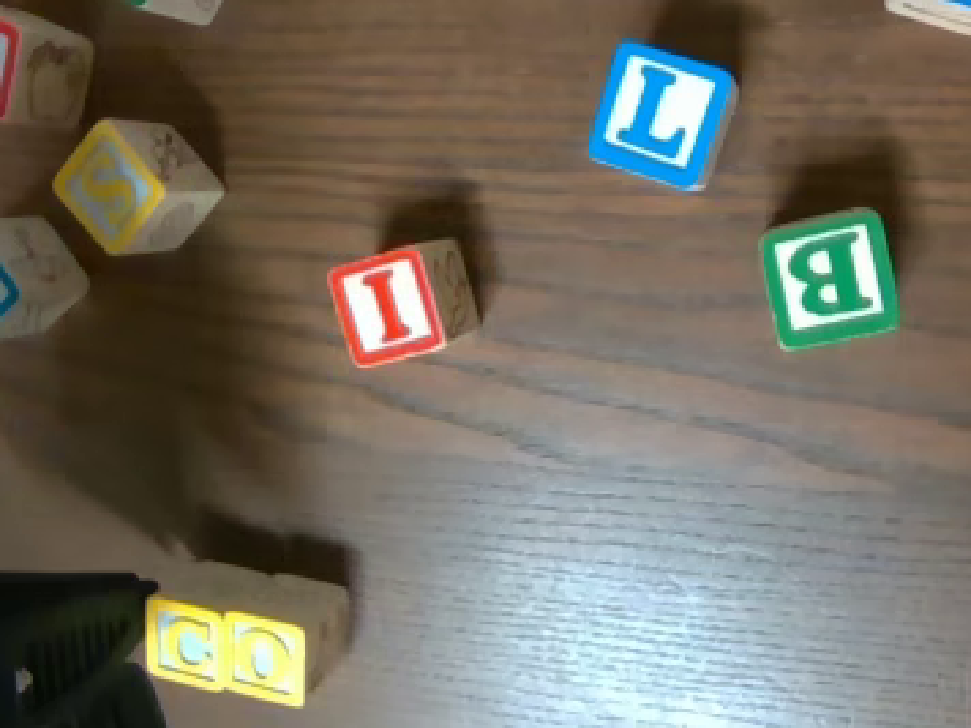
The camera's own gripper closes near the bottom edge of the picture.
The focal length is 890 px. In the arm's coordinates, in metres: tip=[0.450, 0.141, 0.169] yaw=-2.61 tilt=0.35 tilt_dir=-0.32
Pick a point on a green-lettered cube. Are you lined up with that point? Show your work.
Green-lettered cube: pixel (822, 254)
Going straight down, the gripper lands at: (722, 410)
Gap right in the picture ≈ 0.025 m
Gap up in the picture ≈ 0.047 m
Picture right, in the arm's axes = (cos(yaw), sin(yaw)) = (cos(-2.61), sin(-2.61)) = (-0.862, -0.507)
Picture up, in the arm's axes = (-sin(yaw), cos(yaw)) = (0.507, -0.862)
Move = gap right × picture right + gap up × picture up = 0.025 × (-0.862, -0.507) + 0.047 × (0.507, -0.862) = (0.002, -0.053) m
Goal = tip + move = (0.450, 0.141) + (0.002, -0.053) = (0.452, 0.088) m
Distance to move = √(0.002² + (-0.053)²) = 0.053 m
Lined up (within 0.02 m)? 0.053 ≥ 0.02, so no
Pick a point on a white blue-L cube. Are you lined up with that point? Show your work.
White blue-L cube: pixel (672, 94)
Going straight down, the gripper lands at: (722, 410)
Gap right in the picture ≈ -0.013 m
Gap up in the picture ≈ 0.085 m
Picture right, in the arm's axes = (cos(yaw), sin(yaw)) = (cos(-2.61), sin(-2.61)) = (-0.862, -0.507)
Picture up, in the arm's axes = (-sin(yaw), cos(yaw)) = (0.507, -0.862)
Move = gap right × picture right + gap up × picture up = -0.013 × (-0.862, -0.507) + 0.085 × (0.507, -0.862) = (0.054, -0.067) m
Goal = tip + move = (0.450, 0.141) + (0.054, -0.067) = (0.504, 0.074) m
Distance to move = √(0.054² + (-0.067)²) = 0.086 m
Lined up (within 0.02 m)? 0.086 ≥ 0.02, so no
